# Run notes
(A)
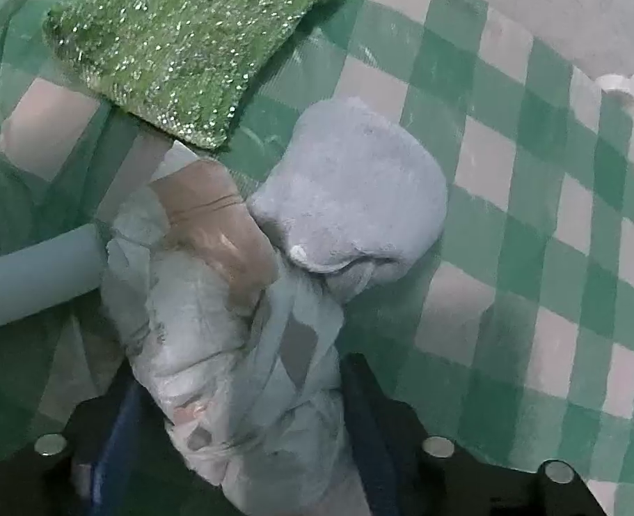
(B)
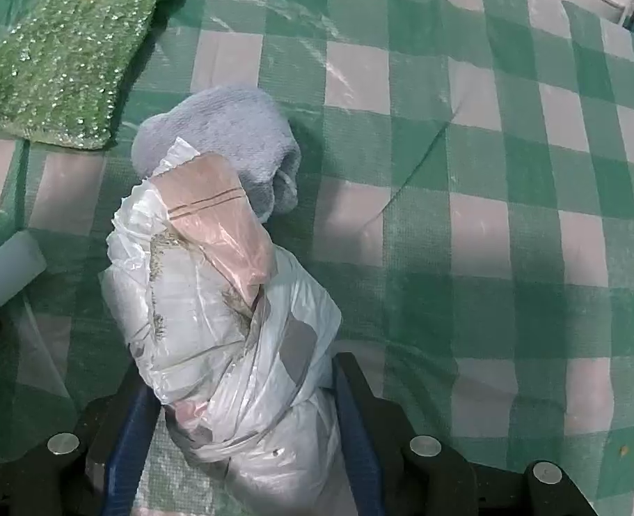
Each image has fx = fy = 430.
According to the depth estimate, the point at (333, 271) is 6.5 inches from the camera.
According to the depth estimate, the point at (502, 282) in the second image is 6.8 inches from the camera.
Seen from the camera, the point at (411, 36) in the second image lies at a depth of 7.4 inches.
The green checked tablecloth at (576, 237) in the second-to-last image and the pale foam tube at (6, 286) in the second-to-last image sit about 9.2 inches from each other.
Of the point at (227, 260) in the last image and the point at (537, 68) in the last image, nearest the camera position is the point at (227, 260) in the last image.
